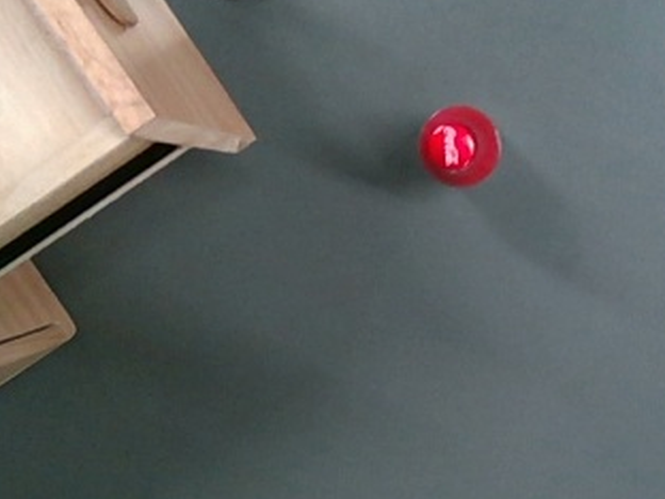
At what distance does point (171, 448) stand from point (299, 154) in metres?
0.268

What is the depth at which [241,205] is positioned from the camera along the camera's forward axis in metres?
0.672

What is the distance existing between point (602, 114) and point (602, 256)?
0.110 m

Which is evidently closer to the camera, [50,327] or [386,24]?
[386,24]

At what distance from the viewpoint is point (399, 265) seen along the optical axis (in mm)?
652

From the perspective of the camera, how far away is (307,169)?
65.7 centimetres

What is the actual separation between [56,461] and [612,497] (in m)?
0.466

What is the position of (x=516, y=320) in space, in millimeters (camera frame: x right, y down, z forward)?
(146, 57, 638)

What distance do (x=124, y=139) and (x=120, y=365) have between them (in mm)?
368

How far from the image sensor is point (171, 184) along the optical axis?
26.82 inches

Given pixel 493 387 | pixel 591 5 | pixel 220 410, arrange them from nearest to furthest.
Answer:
pixel 591 5
pixel 493 387
pixel 220 410

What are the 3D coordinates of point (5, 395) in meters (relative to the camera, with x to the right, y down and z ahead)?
(-0.268, 0.122, 0.733)

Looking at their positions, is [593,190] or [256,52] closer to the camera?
[593,190]

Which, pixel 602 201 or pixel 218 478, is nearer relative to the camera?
pixel 602 201

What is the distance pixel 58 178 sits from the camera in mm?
392

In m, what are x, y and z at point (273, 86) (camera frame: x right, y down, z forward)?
(-0.043, -0.126, 0.655)

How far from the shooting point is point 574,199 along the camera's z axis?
24.31 inches

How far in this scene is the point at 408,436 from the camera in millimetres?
668

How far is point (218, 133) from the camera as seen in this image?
431mm

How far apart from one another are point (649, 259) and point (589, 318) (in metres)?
0.066

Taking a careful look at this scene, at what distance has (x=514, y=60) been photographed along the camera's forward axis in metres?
0.614

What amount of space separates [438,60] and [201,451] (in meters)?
0.372

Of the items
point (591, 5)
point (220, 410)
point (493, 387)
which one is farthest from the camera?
point (220, 410)
